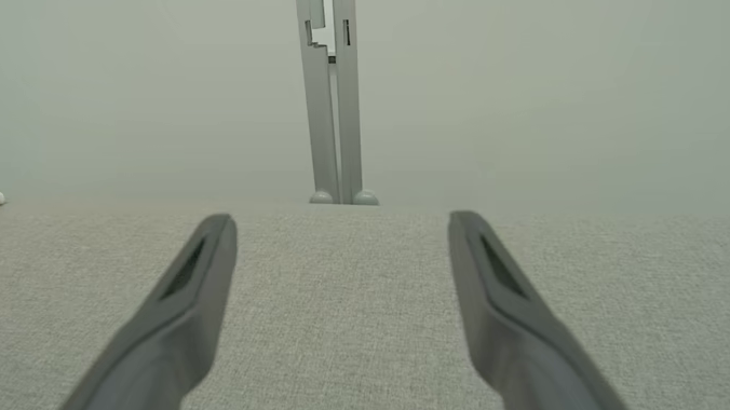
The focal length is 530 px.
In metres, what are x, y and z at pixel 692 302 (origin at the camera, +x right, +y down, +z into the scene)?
(0.207, 0.062, 0.355)

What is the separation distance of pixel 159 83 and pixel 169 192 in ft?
0.61

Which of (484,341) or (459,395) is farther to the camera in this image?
(459,395)

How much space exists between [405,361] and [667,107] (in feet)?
1.95

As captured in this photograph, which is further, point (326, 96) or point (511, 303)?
point (326, 96)

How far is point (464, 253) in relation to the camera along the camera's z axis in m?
0.10

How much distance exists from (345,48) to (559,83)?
0.959 ft

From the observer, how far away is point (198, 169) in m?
0.86

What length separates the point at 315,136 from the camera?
0.81m

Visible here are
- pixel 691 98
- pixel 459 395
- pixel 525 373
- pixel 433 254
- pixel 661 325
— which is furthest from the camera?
pixel 691 98

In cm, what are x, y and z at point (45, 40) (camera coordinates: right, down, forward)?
(-50.3, -26.0, 79.7)

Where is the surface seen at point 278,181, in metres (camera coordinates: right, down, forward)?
(-0.138, -0.036, 0.848)

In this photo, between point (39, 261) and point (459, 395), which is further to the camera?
point (39, 261)

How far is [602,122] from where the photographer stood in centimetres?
74.1

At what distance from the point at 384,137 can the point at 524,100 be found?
19.8cm

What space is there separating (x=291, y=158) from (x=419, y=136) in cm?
20.0

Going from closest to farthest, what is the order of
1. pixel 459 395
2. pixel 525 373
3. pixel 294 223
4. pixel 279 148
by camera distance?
pixel 525 373, pixel 459 395, pixel 294 223, pixel 279 148

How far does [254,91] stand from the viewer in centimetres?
78.8

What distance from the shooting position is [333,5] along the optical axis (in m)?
0.72

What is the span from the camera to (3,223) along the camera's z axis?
19.76 inches

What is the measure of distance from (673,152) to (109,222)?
70.7 centimetres

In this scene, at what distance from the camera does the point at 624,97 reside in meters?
0.72

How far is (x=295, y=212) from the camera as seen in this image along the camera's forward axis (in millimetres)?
502
